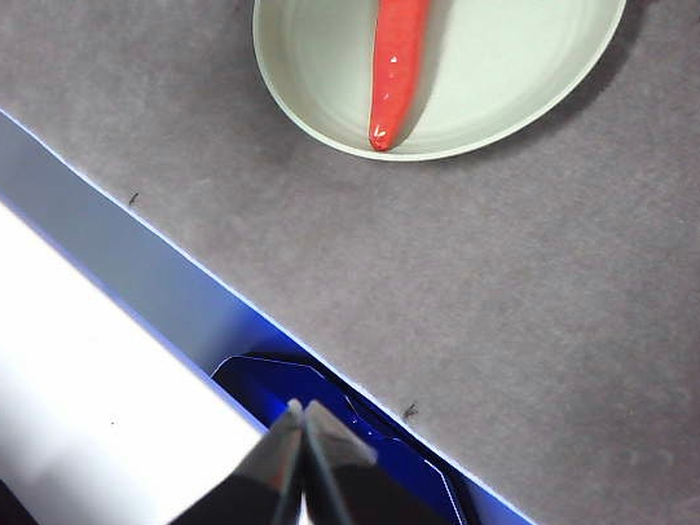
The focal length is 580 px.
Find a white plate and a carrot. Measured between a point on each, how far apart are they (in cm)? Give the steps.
White plate: pixel (503, 58), depth ≈ 31.9 cm
Carrot: pixel (391, 32), depth ≈ 31.6 cm
Gap across the image ≈ 6.3 cm
Depth gap = 31.9 - 31.6 = 0.3 cm
Straight-line distance = √(gap across the image² + depth gap²) = √(6.3² + 0.3²) = 6.3 cm
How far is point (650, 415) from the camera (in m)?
0.269
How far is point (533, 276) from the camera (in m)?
0.296
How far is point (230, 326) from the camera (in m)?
1.132
